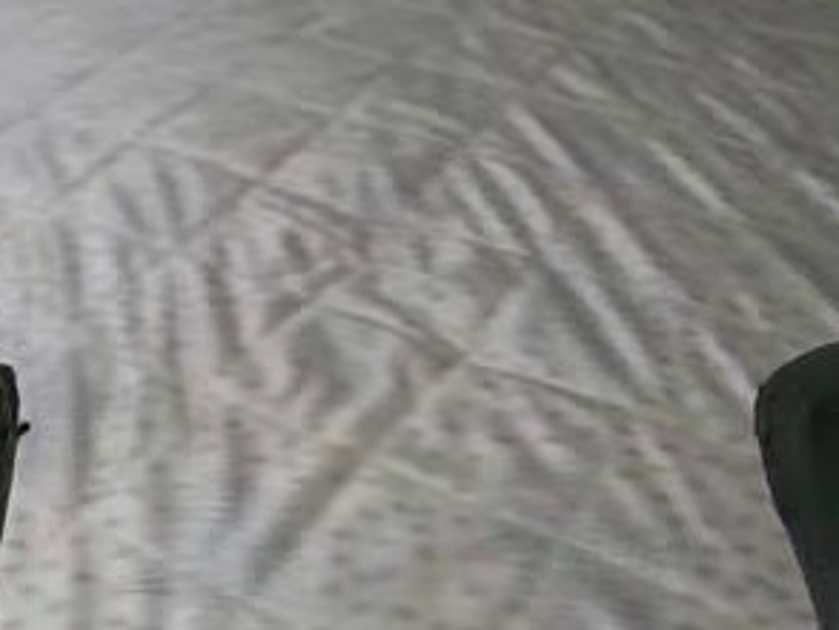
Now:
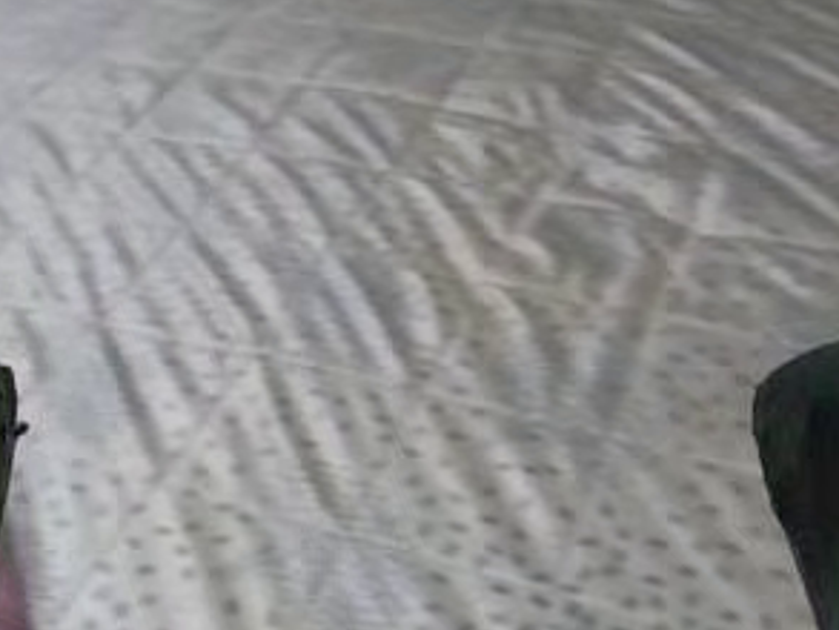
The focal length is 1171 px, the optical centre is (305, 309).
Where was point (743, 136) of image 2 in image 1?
[574, 250]
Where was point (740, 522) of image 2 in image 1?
out of view
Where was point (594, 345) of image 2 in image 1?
[288, 484]
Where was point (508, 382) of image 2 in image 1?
[174, 516]
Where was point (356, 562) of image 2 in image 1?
out of view
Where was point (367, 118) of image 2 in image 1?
[179, 187]
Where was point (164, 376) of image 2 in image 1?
out of view
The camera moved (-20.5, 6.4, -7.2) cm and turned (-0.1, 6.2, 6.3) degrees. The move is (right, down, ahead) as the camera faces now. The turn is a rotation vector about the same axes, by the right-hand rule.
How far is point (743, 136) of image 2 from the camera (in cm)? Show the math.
In image 1: (574, 250)
Lens distortion: small
With the camera's turn undone = (574, 250) rotated by (0.1, -6.2, -6.3) degrees = (436, 227)
Disparity in x = 436 - 743 = -307 px
Pixels from centre = 436 - 305 = 131 px
Depth = (focal length * move right - pixels from centre * move ahead) / disparity = (1171 * (-20.5) - 131 * (-7.2)) / (-307) = (-24005.5 - (-943.2)) / (-307) = -23062.3 / (-307) = 75.1 cm
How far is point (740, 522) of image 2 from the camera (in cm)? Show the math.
In image 1: out of view, so can't triangulate
Estimated depth ≈ 50.9 cm
